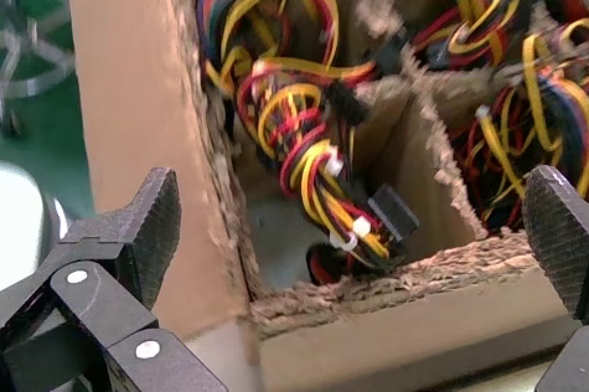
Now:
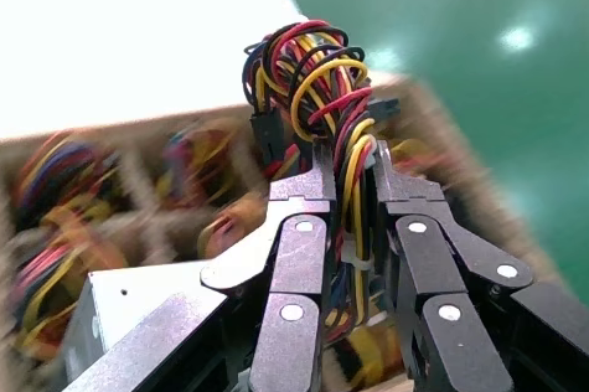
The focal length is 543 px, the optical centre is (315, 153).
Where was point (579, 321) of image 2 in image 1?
on the gripper
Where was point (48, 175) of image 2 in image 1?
out of view
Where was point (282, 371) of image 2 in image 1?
on the gripper
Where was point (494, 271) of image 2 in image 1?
on the gripper
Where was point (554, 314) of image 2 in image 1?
on the gripper
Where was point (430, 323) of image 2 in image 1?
on the gripper
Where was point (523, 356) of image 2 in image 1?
on the gripper
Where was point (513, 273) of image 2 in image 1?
on the gripper
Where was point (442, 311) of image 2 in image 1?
on the gripper
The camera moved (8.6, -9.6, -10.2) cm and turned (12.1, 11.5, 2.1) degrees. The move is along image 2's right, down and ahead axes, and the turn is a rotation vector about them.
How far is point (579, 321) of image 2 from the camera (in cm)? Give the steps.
Same point in image 1: it moves with the camera, so can't triangulate
Estimated depth ≈ 8.5 cm
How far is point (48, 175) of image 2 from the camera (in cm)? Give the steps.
Same point in image 1: out of view, so can't triangulate
Estimated depth ≈ 40.1 cm
